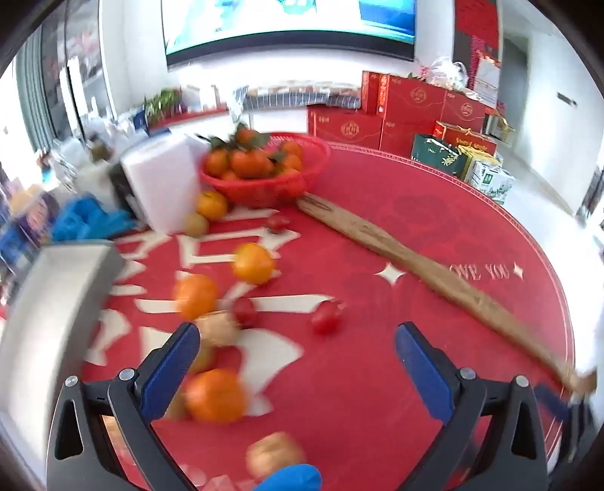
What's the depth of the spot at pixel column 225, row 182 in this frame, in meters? It's 0.197 meters away.
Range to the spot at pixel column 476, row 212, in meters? That's 0.186 meters.
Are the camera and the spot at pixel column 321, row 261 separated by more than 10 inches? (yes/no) no
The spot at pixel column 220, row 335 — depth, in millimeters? Depth: 128 millimeters.
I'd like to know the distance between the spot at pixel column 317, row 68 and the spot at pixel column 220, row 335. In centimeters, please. Close to 153.9 centimeters.
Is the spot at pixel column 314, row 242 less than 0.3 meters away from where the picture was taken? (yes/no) yes
